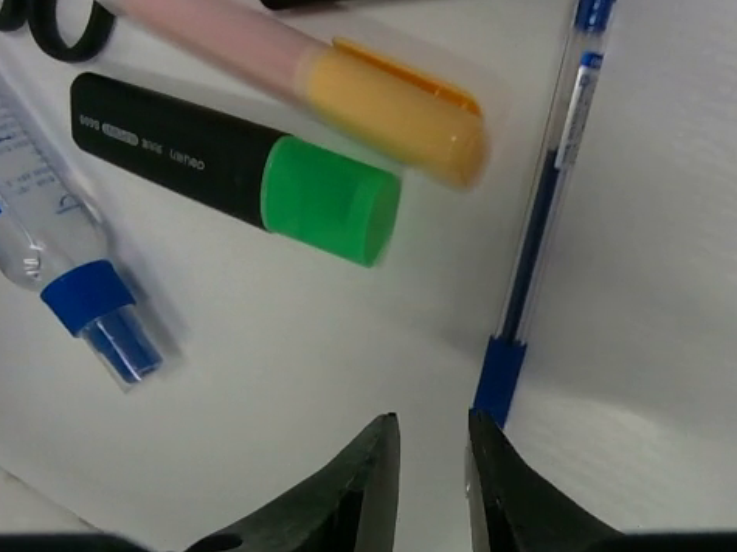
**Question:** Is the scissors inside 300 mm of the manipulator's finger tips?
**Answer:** Yes

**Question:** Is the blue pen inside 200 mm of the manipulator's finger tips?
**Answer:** Yes

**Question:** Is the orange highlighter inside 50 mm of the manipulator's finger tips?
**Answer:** No

